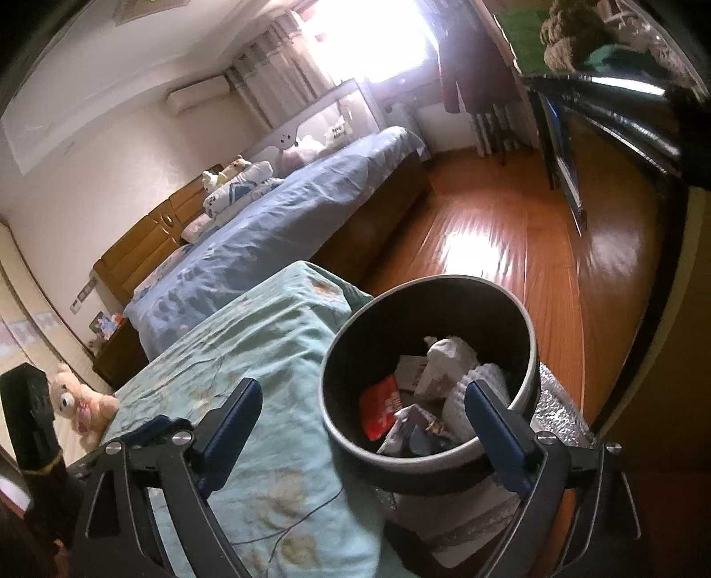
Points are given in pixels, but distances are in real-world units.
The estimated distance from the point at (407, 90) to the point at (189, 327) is 247 cm.
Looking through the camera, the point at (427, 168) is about 213 cm away.
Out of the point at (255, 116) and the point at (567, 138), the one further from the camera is the point at (255, 116).
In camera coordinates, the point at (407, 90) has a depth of 185 cm.
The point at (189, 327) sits 59 cm from the camera.
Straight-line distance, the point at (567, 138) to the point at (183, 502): 90 cm.
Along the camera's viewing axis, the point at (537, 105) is 65 cm out.
